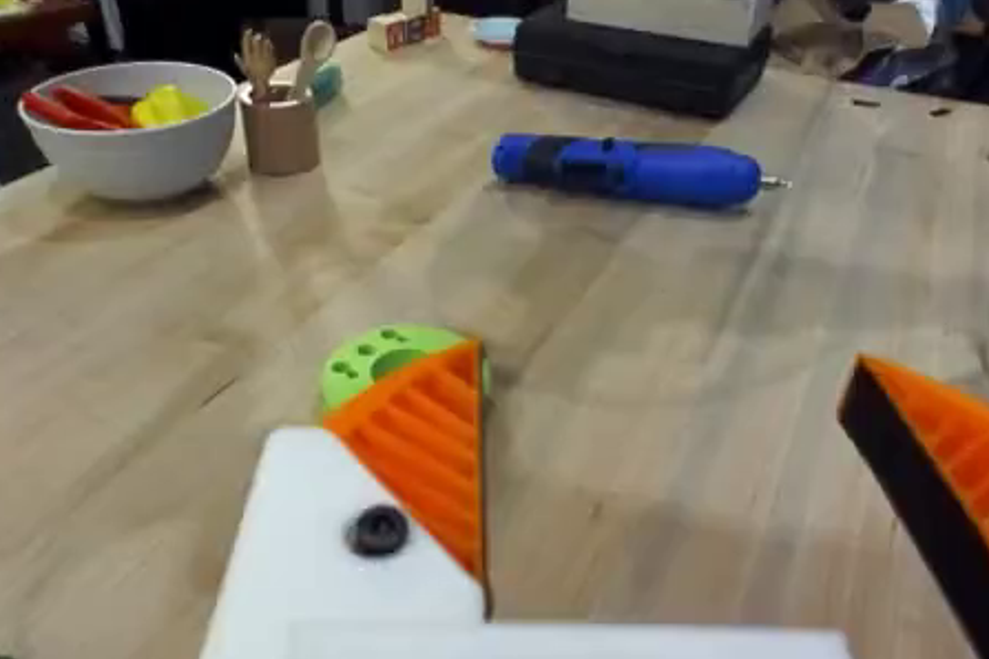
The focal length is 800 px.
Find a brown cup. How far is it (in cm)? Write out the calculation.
Pixel: (277, 122)
Edge pixels: (246, 134), (314, 123)
Span in the image = sqrt((314 - 246)^2 + (134 - 123)^2) = 69 px
Real span: about 5.4 cm
Distance from the camera = focal length * real span / span in the image = 800 * 5.4 / 69 = 62.6 cm
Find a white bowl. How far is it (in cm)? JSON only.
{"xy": [144, 164], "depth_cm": 56.4}
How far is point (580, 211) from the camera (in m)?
0.619
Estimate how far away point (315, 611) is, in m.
0.117
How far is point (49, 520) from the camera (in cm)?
36.4
